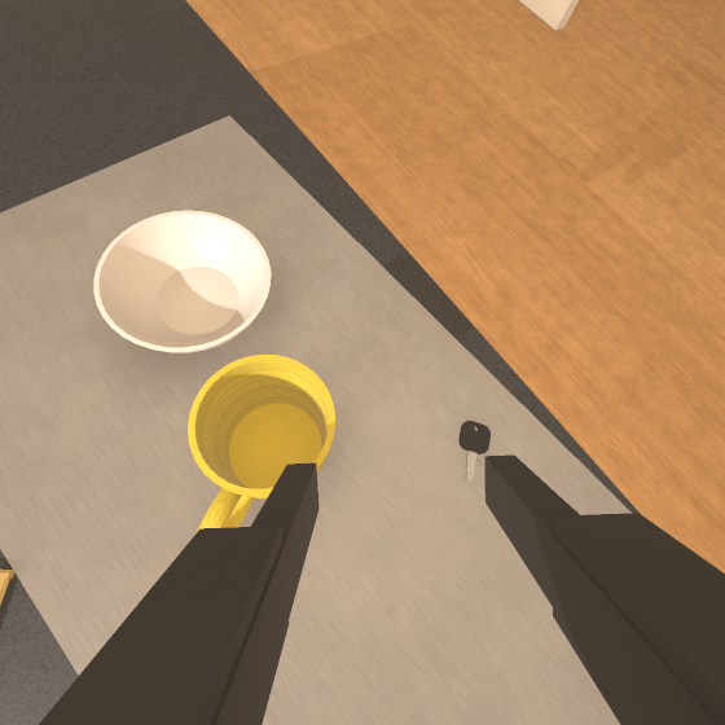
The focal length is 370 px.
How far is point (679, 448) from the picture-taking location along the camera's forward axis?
40.61 inches

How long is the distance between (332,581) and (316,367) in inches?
5.48

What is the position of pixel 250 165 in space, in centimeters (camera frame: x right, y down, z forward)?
(-10.1, -17.8, 33.4)

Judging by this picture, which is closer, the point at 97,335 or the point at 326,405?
the point at 326,405

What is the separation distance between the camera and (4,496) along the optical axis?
0.216 m

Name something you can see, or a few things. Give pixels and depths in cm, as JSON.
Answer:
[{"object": "bowl", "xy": [183, 281], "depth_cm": 27.8}, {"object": "key", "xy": [473, 443], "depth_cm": 26.6}, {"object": "mug", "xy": [256, 430], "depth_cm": 24.6}]

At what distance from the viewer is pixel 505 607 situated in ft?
0.764

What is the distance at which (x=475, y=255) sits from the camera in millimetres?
1178

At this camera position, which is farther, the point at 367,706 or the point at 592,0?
the point at 592,0

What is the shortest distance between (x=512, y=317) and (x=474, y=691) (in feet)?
3.372

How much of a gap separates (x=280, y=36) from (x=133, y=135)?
5.046ft

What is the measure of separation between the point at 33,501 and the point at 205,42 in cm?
44.9

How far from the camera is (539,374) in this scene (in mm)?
1053

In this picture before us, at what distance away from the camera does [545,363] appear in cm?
107.0

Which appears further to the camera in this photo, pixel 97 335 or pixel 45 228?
pixel 45 228

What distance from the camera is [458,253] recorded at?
117.2 cm

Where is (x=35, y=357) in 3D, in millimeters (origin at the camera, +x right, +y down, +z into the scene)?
(-218, -3, 247)

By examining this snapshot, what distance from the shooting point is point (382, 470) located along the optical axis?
253 millimetres
